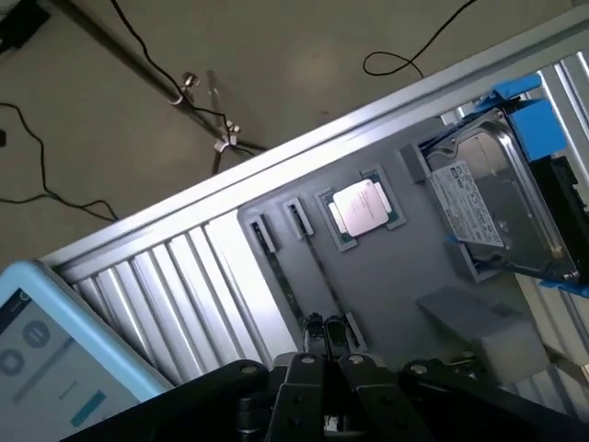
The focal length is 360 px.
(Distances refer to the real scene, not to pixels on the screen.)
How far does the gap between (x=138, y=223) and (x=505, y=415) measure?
33.6 cm

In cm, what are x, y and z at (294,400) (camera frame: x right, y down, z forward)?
(0.0, 4.1, 8.4)

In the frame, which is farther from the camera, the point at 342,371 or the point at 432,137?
the point at 432,137

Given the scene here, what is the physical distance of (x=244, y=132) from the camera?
1.222m

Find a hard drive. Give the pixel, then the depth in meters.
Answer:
(497, 197), 0.208 meters

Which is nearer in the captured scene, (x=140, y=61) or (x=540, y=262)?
(x=540, y=262)

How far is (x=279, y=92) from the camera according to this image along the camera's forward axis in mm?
1223

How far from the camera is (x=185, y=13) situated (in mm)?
1243

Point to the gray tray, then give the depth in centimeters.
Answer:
(397, 275), 32.2 centimeters

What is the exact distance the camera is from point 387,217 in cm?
31.2

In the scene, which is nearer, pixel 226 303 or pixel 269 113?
pixel 226 303

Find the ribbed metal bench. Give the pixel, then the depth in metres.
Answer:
(184, 268), 0.350 metres

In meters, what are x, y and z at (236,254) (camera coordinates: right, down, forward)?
(-0.055, 0.028, 0.346)

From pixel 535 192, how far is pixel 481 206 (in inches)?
2.08

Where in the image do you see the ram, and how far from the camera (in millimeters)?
[281,275], 325 millimeters

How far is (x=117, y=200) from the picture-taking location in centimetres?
123.6

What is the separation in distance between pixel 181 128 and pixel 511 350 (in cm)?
122.1

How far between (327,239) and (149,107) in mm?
1133

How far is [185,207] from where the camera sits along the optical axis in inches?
13.70

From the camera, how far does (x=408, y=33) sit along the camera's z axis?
1.209m

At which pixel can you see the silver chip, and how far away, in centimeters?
(361,206), 31.2 centimeters

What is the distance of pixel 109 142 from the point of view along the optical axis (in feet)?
4.072
